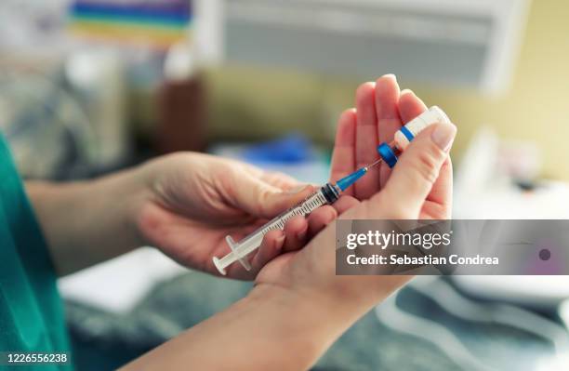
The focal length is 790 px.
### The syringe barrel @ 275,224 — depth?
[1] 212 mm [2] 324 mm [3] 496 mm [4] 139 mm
3

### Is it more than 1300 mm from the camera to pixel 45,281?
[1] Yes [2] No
2

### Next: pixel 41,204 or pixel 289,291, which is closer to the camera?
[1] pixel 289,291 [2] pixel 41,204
1

